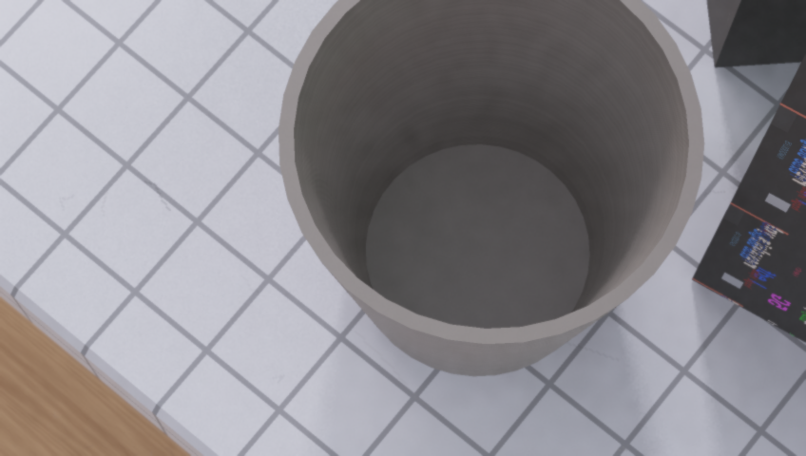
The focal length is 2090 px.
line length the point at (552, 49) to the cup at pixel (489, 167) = 5.3 cm.
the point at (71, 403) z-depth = 134.6 cm.
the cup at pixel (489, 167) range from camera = 49.2 cm.
